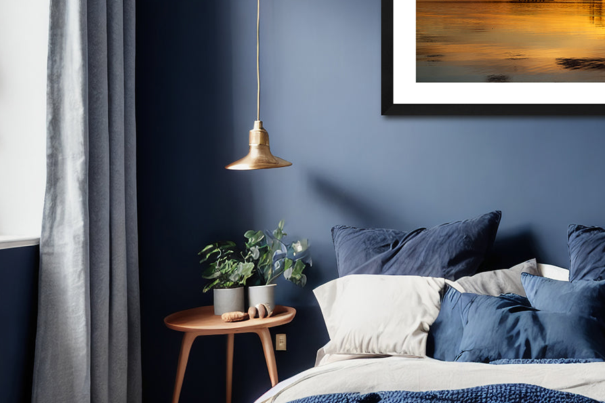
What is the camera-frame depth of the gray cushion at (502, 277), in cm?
279.1
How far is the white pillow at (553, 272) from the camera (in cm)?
300.4
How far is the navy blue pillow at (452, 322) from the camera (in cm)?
256.2
